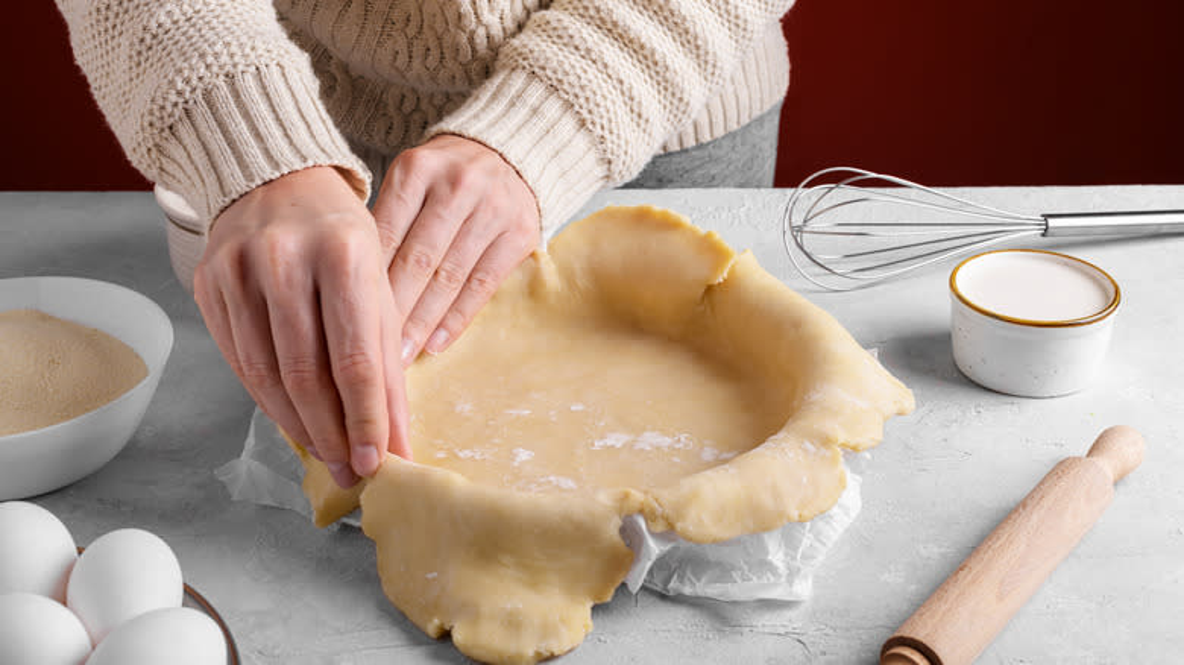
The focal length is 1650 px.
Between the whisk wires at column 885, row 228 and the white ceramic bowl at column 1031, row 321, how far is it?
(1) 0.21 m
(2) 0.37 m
1
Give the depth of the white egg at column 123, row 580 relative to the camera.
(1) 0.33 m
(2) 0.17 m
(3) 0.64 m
3
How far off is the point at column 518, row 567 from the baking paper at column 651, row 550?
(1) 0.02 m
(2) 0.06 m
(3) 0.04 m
2
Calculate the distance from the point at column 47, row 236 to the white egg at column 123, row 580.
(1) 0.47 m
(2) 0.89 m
1
